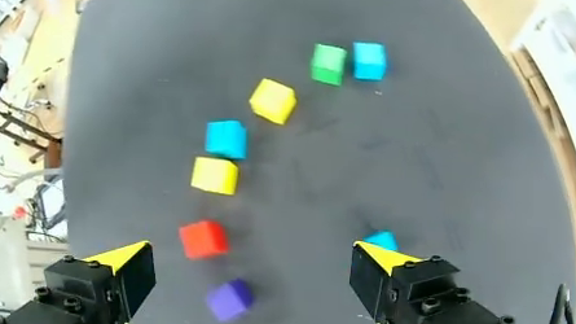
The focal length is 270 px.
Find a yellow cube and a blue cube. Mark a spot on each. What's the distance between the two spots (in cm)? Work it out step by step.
Yellow cube: at (272, 100), depth ≈ 27.0 cm
Blue cube: at (225, 140), depth ≈ 26.6 cm
Offset across the image ≈ 6.1 cm
Depth offset = 27.0 - 26.6 = 0.4 cm
Distance = √(offset across the image² + depth offset²) = √(6.1² + 0.4²) = 6.1 cm
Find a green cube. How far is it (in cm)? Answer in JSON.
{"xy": [329, 58], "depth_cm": 27.3}
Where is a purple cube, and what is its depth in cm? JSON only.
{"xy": [229, 301], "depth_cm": 21.8}
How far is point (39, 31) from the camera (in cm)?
185.3
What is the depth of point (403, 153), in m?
0.257
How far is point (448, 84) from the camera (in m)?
0.267
